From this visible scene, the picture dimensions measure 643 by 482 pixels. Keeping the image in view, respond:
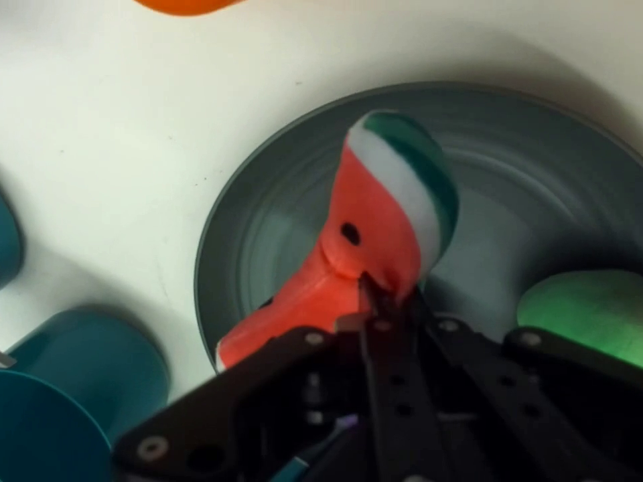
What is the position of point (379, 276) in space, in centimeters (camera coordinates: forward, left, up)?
(14.5, -1.7, -1.0)

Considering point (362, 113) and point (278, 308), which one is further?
point (362, 113)

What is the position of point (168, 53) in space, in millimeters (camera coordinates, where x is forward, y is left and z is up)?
(254, 80, 98)

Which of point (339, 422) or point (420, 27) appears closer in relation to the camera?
point (339, 422)

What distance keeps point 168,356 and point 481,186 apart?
0.238 m

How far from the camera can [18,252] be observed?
1.054 feet

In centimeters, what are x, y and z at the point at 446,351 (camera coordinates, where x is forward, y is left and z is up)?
(11.8, -2.9, -2.6)

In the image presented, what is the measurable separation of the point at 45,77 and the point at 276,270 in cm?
17.2

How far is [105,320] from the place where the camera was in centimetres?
32.9

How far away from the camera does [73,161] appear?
0.292m

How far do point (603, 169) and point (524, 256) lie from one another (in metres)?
0.059

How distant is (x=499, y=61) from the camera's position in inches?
8.94

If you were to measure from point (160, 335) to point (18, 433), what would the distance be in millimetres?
120

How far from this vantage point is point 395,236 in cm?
13.7

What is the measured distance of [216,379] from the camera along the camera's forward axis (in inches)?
4.11

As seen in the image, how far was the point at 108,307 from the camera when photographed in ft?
1.103

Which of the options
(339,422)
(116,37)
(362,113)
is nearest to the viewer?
(339,422)

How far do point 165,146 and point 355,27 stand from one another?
123mm

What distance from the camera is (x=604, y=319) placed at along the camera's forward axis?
0.213 metres

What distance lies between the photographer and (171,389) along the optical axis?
14.12 inches

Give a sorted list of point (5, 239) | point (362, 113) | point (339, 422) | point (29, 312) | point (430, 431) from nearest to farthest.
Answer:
point (430, 431) → point (339, 422) → point (362, 113) → point (5, 239) → point (29, 312)

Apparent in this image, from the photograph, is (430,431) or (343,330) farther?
(343,330)

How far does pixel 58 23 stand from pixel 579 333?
0.300 m
